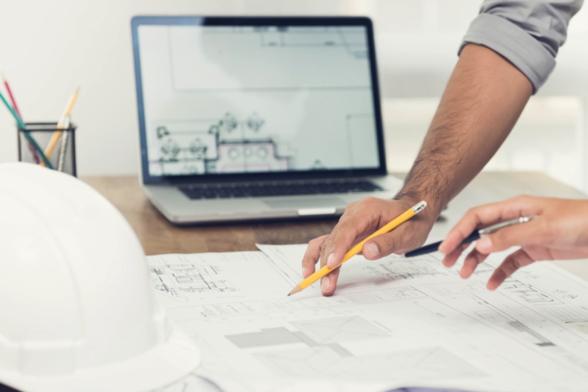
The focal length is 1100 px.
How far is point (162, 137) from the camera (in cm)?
163.0
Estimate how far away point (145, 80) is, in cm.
163.1
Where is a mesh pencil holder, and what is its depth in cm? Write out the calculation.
Position in the image: (44, 141)
Opposite edges: (17, 133), (74, 155)
Size in the image = √((74 − 17)² + (155 − 133)²) = 61 px
Actual size ≈ 8.3 cm
Depth = focal length × actual size ÷ size in the image = 1100 × 8.3 ÷ 61 = 149.7 cm
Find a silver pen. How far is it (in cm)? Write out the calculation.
Position in the image: (472, 236)
Opposite edges: (405, 256), (536, 215)
Size in the image = √((536 − 405)² + (256 − 215)²) = 137 px
Actual size ≈ 13.4 cm
Depth = focal length × actual size ÷ size in the image = 1100 × 13.4 ÷ 137 = 107.6 cm
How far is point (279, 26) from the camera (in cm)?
170.8
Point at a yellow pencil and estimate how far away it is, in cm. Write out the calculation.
Position in the image: (360, 246)
Opposite edges: (289, 294), (425, 202)
Size in the image = √((425 − 289)² + (294 − 202)²) = 164 px
Actual size ≈ 17.9 cm
Depth = focal length × actual size ÷ size in the image = 1100 × 17.9 ÷ 164 = 120.1 cm
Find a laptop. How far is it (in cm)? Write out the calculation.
Position in the image: (258, 115)
Opposite edges: (138, 102), (381, 130)
Size in the image = √((381 − 138)² + (130 − 102)²) = 245 px
Actual size ≈ 37.2 cm
Depth = focal length × actual size ÷ size in the image = 1100 × 37.2 ÷ 245 = 167.0 cm
